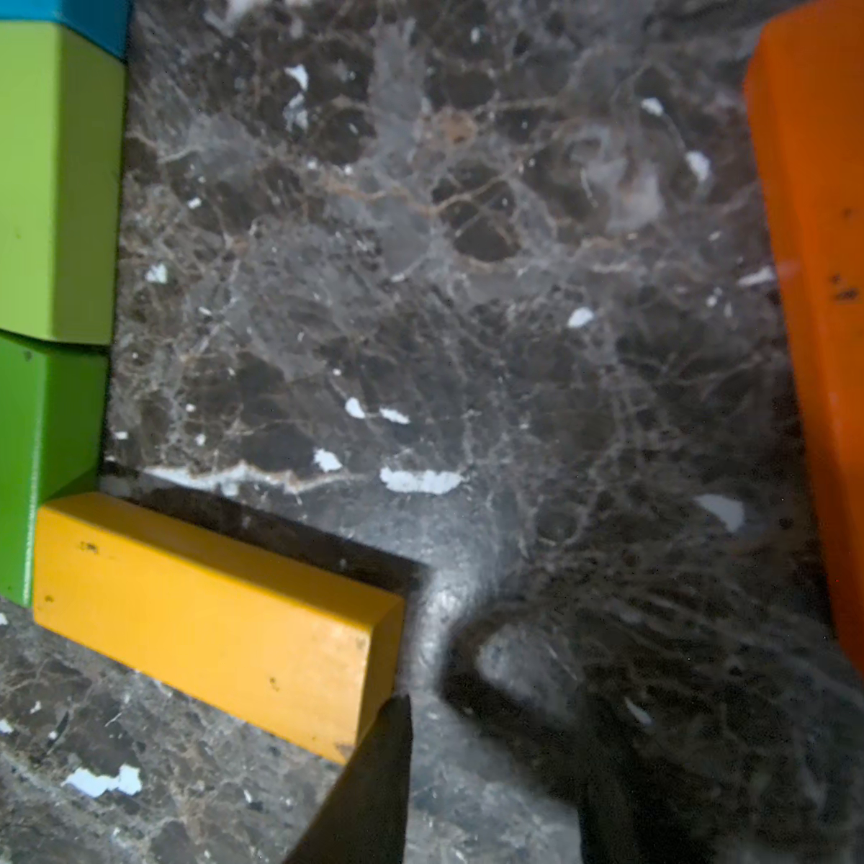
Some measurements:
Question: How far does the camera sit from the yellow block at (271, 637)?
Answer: 98mm

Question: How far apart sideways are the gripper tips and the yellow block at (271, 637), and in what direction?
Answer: 44mm to the left

